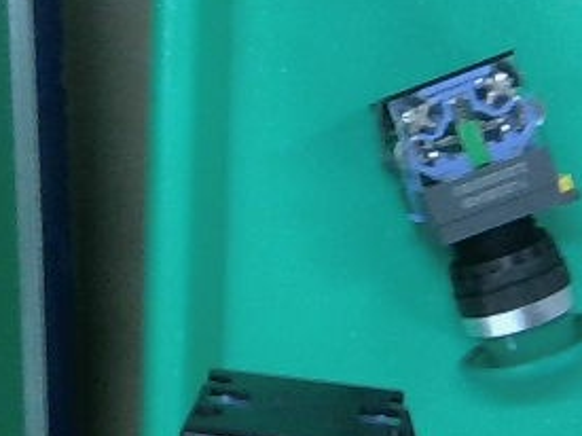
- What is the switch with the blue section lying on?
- On a green surface
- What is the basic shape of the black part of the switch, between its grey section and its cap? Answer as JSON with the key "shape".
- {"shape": "cylinder"}
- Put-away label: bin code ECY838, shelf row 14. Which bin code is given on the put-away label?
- The bin code is ECY838.
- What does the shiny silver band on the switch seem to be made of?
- The silver band seems to be made of metal.
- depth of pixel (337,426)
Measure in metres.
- 0.150m.
